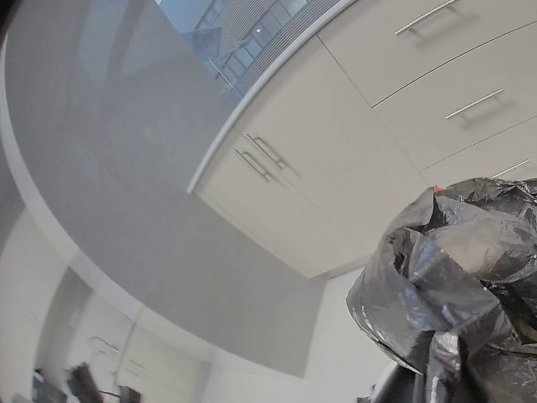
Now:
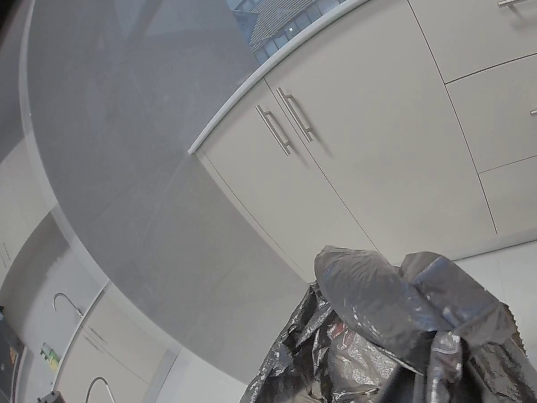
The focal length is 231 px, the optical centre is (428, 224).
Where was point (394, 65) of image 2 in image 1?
[329, 101]
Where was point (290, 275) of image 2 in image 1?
[293, 274]
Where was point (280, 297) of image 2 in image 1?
[287, 294]
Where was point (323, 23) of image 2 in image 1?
[266, 79]
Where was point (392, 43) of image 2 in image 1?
[322, 84]
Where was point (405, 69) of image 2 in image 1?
[339, 102]
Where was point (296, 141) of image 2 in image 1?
[272, 170]
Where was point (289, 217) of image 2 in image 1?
[281, 228]
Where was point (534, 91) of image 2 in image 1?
[448, 96]
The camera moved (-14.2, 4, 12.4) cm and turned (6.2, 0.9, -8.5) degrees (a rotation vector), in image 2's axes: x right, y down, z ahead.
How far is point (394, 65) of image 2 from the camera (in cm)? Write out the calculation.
Match in image 1: (329, 101)
Lens distortion: too large to triangulate
Estimated depth ≈ 41.4 cm
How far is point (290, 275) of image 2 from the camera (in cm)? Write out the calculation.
Match in image 1: (293, 274)
Lens distortion: too large to triangulate
Estimated depth ≈ 83.5 cm
